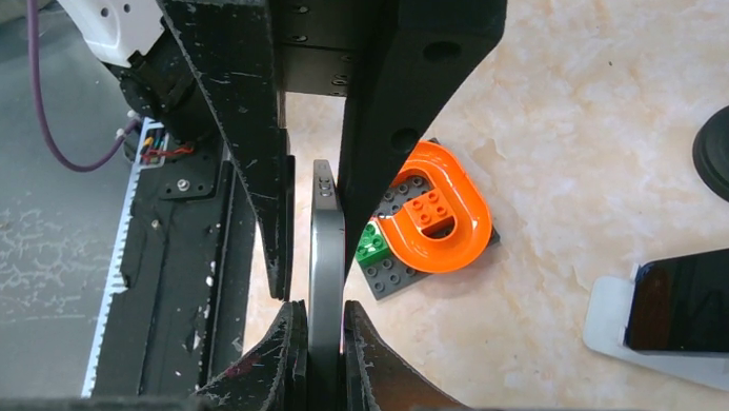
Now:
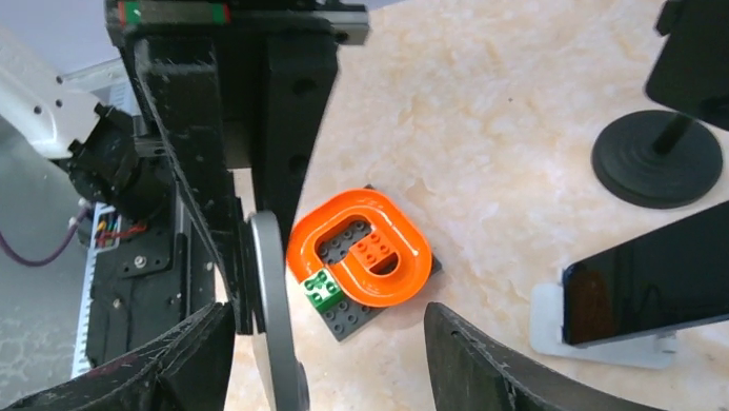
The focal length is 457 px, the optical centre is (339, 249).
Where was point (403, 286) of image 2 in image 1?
[455, 254]
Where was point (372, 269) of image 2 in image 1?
[425, 230]
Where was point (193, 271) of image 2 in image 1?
[235, 202]
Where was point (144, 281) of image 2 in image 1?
[185, 206]
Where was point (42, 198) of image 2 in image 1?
[92, 104]
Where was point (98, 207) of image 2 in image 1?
[147, 121]
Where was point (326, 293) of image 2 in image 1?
[372, 248]
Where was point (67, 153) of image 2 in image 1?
[127, 63]
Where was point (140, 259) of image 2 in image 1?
[183, 183]
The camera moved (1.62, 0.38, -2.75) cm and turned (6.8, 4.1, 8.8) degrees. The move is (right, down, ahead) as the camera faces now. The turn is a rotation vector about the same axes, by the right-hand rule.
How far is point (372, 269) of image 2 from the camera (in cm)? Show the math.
Match in image 1: (425, 230)
Lens distortion: small
With the camera's turn undone = (425, 230) rotated by (-6.8, -4.1, -8.8) degrees = (392, 274)
Parallax in x = 392 − 372 = 20 px
Pixels from centre = 392 − 339 = 53 px
Depth = (focal length × move right − pixels from centre × move ahead) ÷ parallax = (457 × 1.62 − 53 × (-2.75)) ÷ 20 = (740.34 − (-145.75)) ÷ 20 = 886.09 ÷ 20 = 44.3 cm
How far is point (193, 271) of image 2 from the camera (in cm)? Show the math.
Match in image 1: (235, 202)
Lens distortion: small
With the camera's turn undone = (235, 202) rotated by (-6.8, -4.1, -8.8) degrees = (199, 275)
Parallax in x = 199 − 193 = 6 px, too small to triangulate
Estimated depth ≈ 53.4 cm
